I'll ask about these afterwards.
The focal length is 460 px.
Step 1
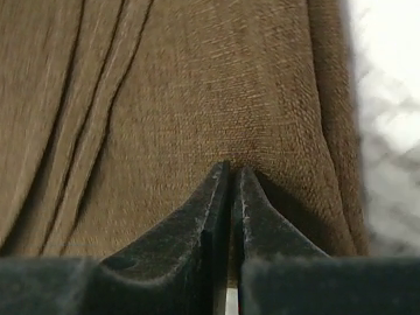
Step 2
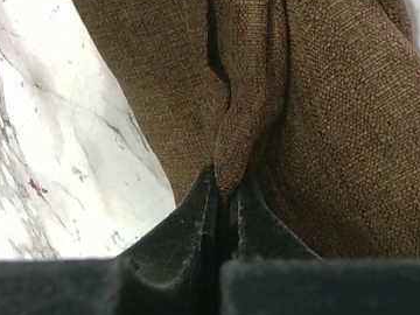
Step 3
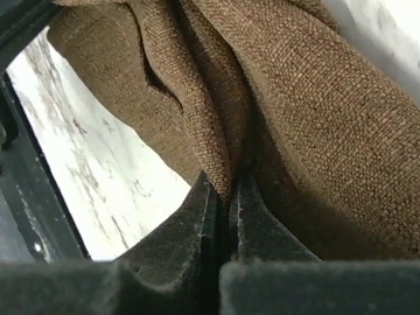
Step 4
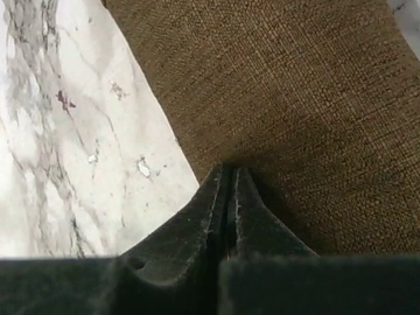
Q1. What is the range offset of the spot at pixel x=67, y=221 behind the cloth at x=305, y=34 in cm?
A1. 10.2

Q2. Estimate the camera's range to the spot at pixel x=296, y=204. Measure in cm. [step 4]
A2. 12.6

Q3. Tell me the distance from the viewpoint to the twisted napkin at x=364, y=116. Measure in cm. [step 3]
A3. 10.0

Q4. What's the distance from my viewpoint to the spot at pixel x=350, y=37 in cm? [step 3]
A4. 11.3

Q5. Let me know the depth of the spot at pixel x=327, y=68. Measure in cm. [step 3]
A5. 10.2

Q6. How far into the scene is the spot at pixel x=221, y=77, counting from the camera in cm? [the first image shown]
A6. 15.2

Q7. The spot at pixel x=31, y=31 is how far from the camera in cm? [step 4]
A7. 23.6

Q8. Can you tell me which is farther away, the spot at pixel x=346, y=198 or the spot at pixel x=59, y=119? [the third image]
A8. spot at pixel x=59, y=119

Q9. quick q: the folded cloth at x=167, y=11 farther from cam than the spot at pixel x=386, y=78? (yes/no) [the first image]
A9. Yes.

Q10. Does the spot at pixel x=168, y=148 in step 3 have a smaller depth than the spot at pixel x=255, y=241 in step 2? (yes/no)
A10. No.

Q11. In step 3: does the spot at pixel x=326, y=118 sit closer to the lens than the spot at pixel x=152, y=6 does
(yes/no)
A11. Yes.

